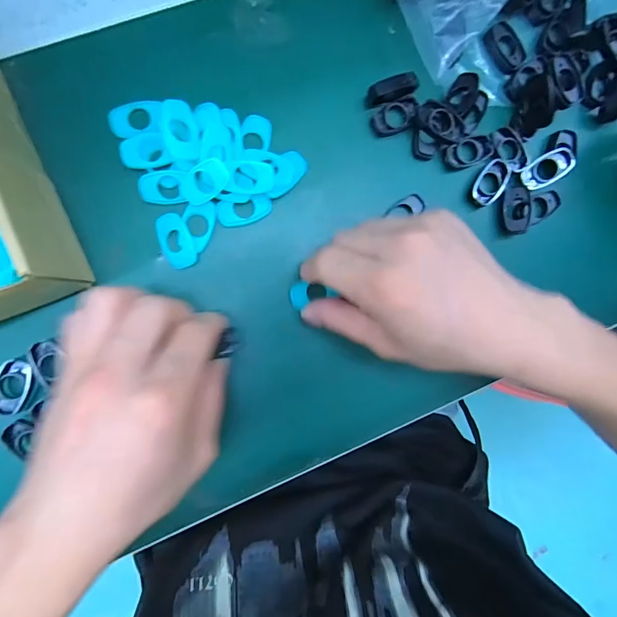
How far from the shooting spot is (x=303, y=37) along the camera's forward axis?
0.248 m

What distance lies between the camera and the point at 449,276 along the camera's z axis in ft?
0.609

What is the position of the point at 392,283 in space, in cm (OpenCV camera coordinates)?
(3.8, -1.1, 17.7)

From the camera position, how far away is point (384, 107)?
249 millimetres

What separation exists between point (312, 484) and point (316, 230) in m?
0.204

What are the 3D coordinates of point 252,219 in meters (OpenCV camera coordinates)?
(-0.035, -0.055, 0.244)

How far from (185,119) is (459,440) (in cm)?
36.1

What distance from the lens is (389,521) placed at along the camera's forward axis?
29.5 cm

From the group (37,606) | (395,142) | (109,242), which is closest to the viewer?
(37,606)

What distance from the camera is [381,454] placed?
0.367 metres

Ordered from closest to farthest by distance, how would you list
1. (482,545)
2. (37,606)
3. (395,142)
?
(37,606) → (395,142) → (482,545)

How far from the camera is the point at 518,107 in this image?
0.262 m

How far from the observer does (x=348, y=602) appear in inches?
9.17

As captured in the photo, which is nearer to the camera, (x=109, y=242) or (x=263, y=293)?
(x=109, y=242)

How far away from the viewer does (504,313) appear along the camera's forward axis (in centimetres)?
19.7

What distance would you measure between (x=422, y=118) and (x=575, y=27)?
0.397ft

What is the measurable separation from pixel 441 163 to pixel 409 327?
0.134m

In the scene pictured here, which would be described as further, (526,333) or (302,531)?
(302,531)

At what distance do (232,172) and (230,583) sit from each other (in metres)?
0.267

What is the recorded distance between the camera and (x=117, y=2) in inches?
9.12

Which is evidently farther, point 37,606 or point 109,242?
point 109,242

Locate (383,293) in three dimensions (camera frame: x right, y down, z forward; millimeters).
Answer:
(34, -7, 178)

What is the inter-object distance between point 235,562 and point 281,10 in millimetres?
366
